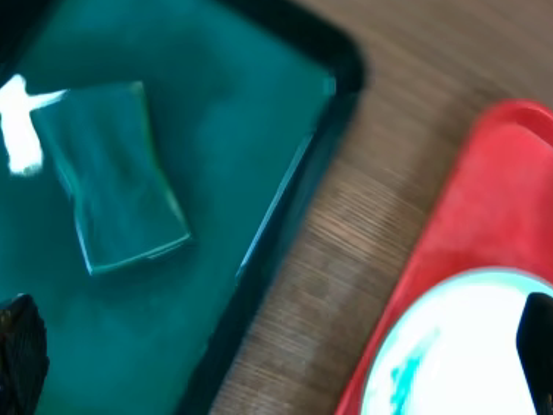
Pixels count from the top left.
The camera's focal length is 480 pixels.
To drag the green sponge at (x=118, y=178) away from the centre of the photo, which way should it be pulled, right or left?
left
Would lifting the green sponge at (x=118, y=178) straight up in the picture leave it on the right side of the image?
no
